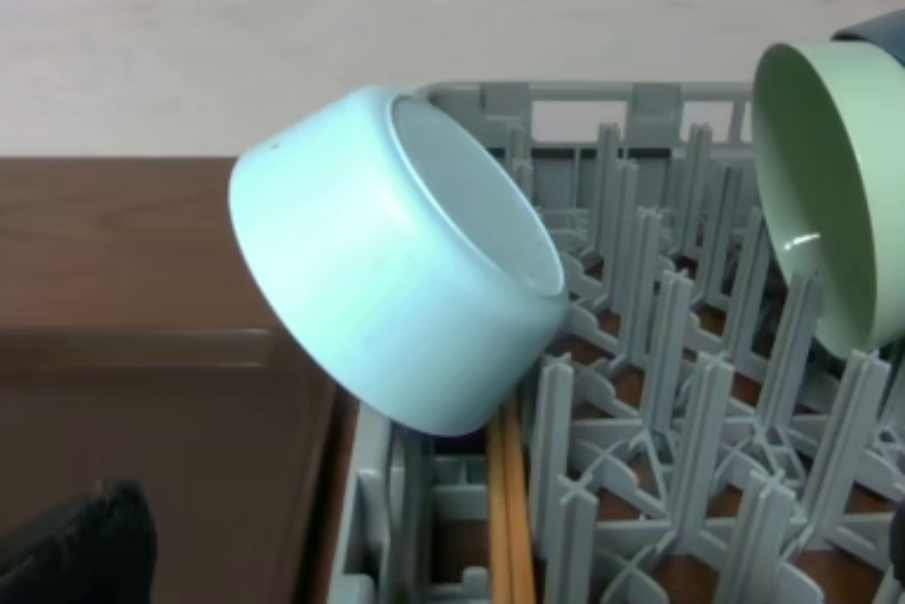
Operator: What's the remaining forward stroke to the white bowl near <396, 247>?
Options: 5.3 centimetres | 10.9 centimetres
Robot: 10.9 centimetres
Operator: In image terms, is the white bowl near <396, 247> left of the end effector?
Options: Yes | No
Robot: Yes
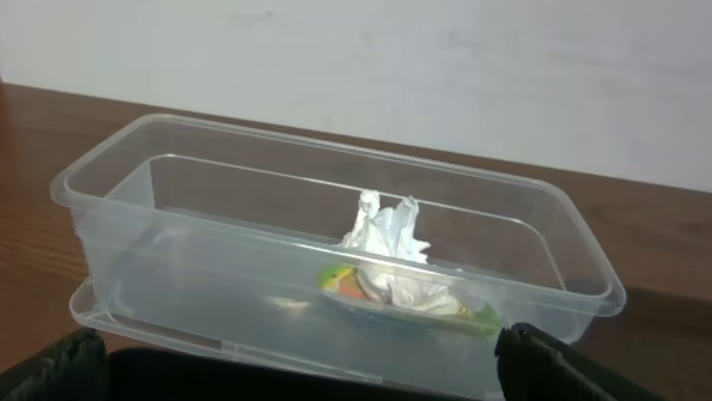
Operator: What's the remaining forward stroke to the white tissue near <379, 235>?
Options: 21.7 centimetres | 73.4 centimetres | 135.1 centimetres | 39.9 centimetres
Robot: 21.7 centimetres
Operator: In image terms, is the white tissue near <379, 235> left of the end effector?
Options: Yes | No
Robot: No
